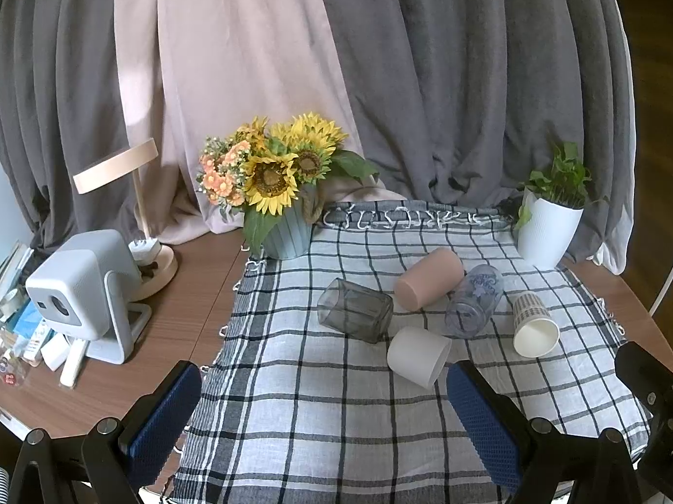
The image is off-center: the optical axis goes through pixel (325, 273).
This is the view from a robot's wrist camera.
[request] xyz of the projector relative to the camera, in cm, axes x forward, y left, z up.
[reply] [30.7, 32.5, -1.5]
